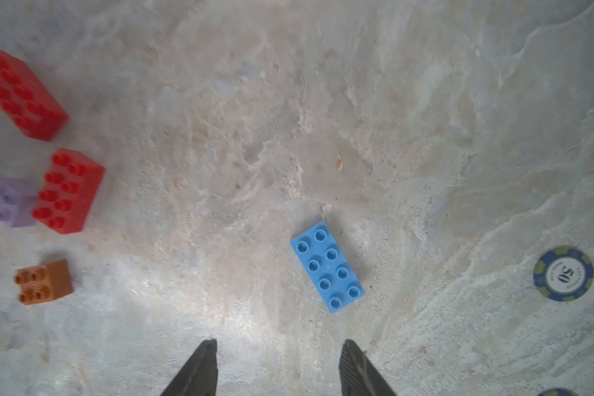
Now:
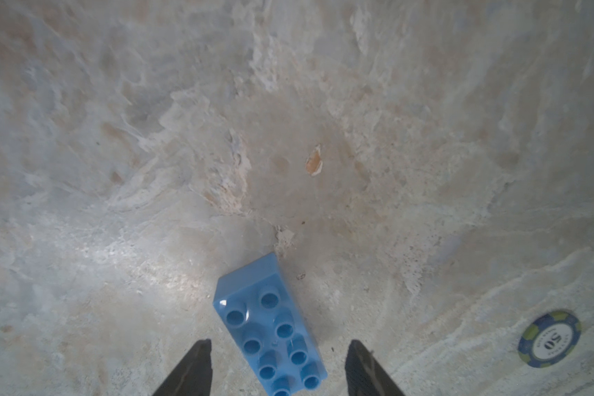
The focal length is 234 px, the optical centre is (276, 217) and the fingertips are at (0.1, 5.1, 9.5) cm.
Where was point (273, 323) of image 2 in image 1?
[325, 251]
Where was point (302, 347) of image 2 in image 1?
[344, 267]
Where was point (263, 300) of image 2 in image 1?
[317, 235]
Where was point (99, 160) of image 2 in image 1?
[230, 179]
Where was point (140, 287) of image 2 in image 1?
[248, 246]
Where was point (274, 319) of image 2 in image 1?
[325, 250]
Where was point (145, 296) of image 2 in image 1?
[250, 251]
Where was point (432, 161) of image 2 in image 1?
[410, 151]
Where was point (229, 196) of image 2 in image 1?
[293, 188]
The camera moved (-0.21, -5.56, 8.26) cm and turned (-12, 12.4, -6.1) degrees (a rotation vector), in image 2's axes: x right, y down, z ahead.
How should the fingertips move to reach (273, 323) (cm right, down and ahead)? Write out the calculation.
Match in image 1: (325, 251)
Lens distortion: small
Without the rotation = (325, 251) rotated by (12, -12.4, 6.1) degrees = (272, 204)
Shift in y = 204 - 323 = -119 px
Pixels from centre = 204 - 217 = -13 px
Depth = (focal length · move down - pixels from centre · move ahead) / shift = (234 · (-5.56) - (-13) · 8.26) / (-119) = (-1301.04 - (-107.38)) / (-119) = -1193.66 / (-119) = 10.0 cm
Right of the camera ≈ -0.1 cm
Down from the camera ≈ 4.2 cm
From the fingertips = (right, down, depth) - fingertips = (-0.1, 4.2, 10.0) - (0.1, 5.1, 9.5) = (-0.2, -0.9, 0.5) cm
Would closing now pinch that exact spot? maybe
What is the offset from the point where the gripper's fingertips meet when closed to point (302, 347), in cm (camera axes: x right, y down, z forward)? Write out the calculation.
Match in image 1: (344, 267)
Lens distortion: small
Without the rotation = (344, 267) rotated by (12, -12.4, 6.1) degrees = (288, 220)
Shift in y = 220 - 347 = -127 px
Pixels from centre = 220 - 217 = 3 px
Depth = (focal length · move down - pixels from centre · move ahead) / shift = (234 · (-5.56) - 3 · 8.26) / (-127) = (-1301.04 - 24.78) / (-127) = -1325.82 / (-127) = 10.4 cm
Right of the camera ≈ 1.2 cm
Down from the camera ≈ 5.4 cm
From the fingertips = (right, down, depth) - fingertips = (1.2, 5.4, 10.4) - (0.1, 5.1, 9.5) = (1.1, 0.3, 0.9) cm
Would closing now pinch that exact spot? maybe
